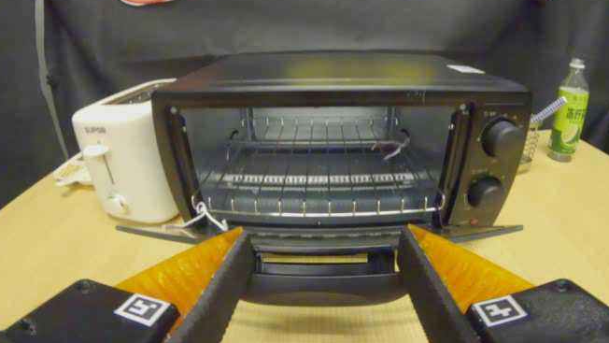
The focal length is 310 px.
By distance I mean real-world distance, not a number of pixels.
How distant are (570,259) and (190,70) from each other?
0.720 m

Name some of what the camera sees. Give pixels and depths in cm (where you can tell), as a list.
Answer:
- green bottle (569, 113): 35.6 cm
- white pop-up toaster (125, 160): 27.5 cm
- black toaster oven (340, 141): 42.3 cm
- door handle (326, 289)
- wire rack (321, 188)

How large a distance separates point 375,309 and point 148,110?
28.7cm

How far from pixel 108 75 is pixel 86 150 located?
46.5 centimetres

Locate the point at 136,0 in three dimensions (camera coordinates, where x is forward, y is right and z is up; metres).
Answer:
(0.509, -0.395, 0.416)

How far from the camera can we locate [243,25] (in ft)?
1.767

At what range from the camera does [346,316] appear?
0.220 m

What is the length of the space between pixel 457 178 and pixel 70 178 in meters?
0.538

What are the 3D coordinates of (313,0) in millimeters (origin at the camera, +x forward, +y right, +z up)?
(520, 12, 387)

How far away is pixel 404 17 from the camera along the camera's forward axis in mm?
529

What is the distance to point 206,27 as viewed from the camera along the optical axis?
53.9 centimetres

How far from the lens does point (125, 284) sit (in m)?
0.092

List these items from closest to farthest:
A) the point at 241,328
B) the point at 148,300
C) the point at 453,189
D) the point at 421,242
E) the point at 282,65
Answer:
the point at 148,300 < the point at 421,242 < the point at 241,328 < the point at 453,189 < the point at 282,65

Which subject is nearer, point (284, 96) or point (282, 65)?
point (284, 96)

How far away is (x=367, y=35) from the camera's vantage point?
546 mm

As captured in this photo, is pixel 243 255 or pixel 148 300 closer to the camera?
pixel 148 300

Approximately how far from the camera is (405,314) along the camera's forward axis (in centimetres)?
21.3

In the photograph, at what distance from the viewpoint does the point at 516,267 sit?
0.231m
